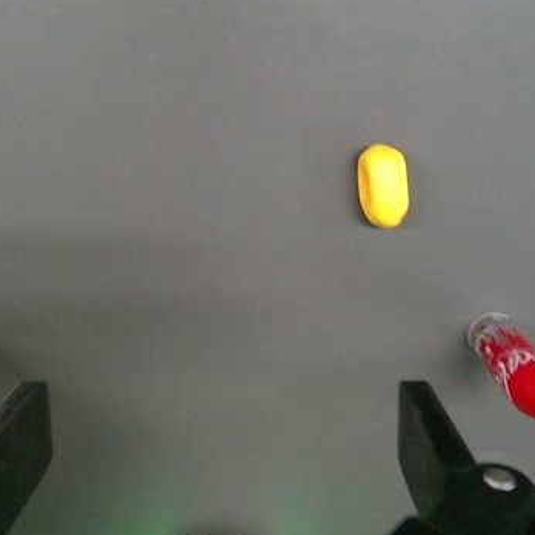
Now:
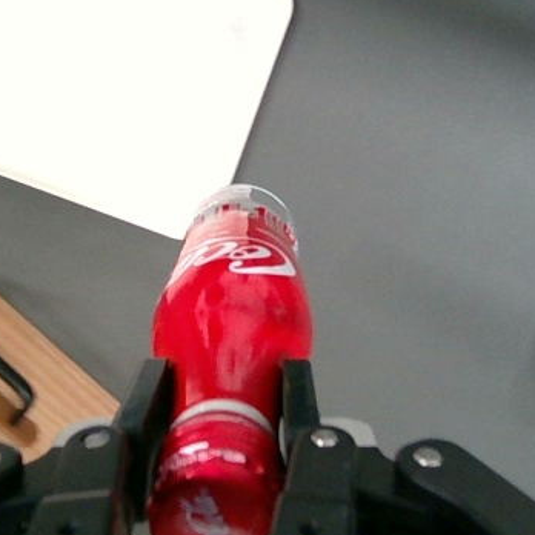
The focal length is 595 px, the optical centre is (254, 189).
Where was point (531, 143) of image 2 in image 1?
out of view
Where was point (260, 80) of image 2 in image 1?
out of view
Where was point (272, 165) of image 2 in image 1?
[0, 41]
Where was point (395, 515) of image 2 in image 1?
on the gripper
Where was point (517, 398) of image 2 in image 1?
[307, 204]
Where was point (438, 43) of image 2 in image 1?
out of view
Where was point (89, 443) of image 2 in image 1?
on the gripper
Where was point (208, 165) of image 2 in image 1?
out of view
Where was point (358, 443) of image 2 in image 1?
on the gripper
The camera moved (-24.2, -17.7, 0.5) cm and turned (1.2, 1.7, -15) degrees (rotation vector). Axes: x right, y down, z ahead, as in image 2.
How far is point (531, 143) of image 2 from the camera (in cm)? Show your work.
Match in image 1: out of view, so can't triangulate
Depth ≈ 55.9 cm
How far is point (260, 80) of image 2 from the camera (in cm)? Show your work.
Match in image 1: out of view, so can't triangulate
Depth ≈ 55.5 cm
